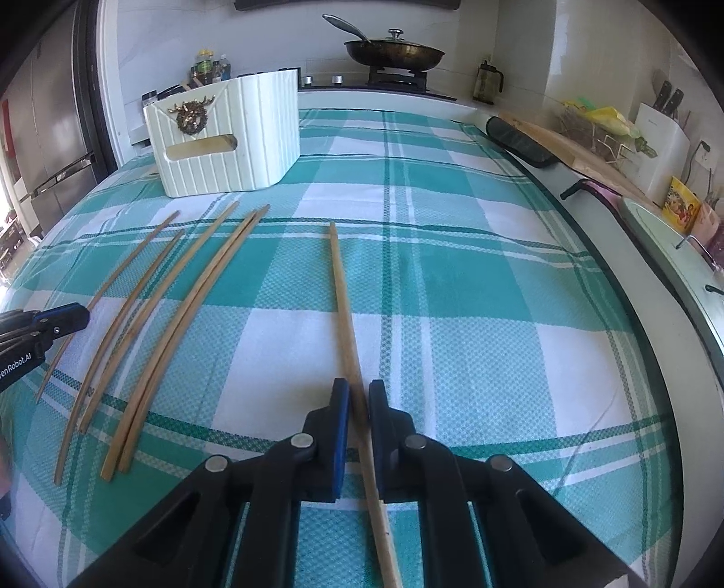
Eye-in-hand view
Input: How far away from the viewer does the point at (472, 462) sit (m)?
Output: Estimated at 0.070 metres.
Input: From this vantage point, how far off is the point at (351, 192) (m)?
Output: Roughly 0.253 metres.
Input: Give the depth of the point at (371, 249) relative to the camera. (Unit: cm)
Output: Roughly 19.6 centimetres from the viewpoint.
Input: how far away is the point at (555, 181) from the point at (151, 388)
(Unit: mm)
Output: 445 millimetres or so.
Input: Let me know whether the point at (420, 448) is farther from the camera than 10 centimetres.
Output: No.
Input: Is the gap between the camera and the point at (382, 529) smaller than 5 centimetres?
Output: No.
